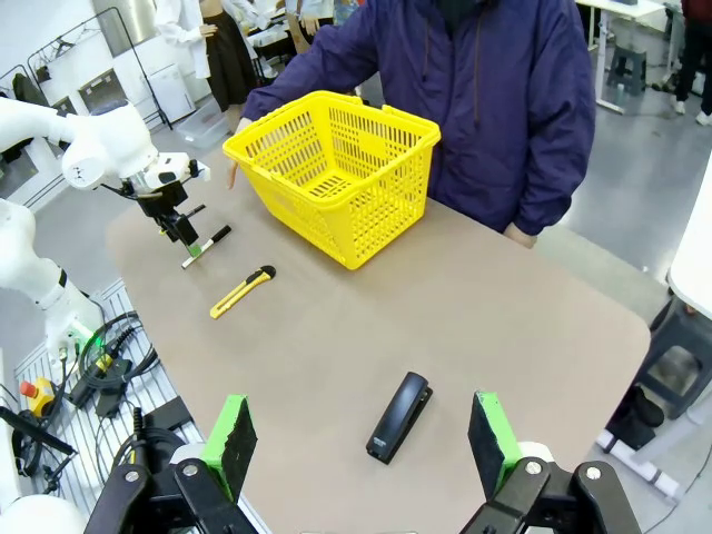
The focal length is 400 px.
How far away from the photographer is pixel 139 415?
716mm

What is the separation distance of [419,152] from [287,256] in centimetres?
32.1

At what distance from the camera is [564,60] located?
0.51m

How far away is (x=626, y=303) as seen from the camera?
149.8 cm

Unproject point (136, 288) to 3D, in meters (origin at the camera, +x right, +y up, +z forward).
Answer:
(-0.479, -0.024, 0.794)

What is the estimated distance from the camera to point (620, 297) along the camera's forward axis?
1524mm

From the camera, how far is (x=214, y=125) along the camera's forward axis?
324.0 cm

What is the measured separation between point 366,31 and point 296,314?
0.59 m

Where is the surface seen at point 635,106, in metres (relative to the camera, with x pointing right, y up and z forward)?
(2.352, 1.441, 2.591)

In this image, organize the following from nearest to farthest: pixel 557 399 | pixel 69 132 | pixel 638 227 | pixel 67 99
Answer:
pixel 557 399 < pixel 69 132 < pixel 638 227 < pixel 67 99

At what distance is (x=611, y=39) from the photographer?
3237 millimetres

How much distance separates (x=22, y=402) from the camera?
2.673 ft

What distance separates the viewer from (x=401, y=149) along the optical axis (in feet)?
2.33

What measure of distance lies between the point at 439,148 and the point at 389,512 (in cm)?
61.1

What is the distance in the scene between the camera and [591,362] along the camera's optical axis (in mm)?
506

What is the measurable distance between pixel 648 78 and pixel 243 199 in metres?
4.12

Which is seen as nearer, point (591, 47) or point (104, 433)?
point (104, 433)

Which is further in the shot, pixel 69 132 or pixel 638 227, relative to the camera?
pixel 638 227

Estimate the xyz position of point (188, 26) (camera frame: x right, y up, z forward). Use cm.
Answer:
(-97.2, 146.3, 188.6)

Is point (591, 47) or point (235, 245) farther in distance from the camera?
point (591, 47)

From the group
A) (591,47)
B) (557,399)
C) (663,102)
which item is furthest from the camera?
(591,47)

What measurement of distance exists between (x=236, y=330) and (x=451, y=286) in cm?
36.8

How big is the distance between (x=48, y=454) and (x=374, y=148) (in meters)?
1.04
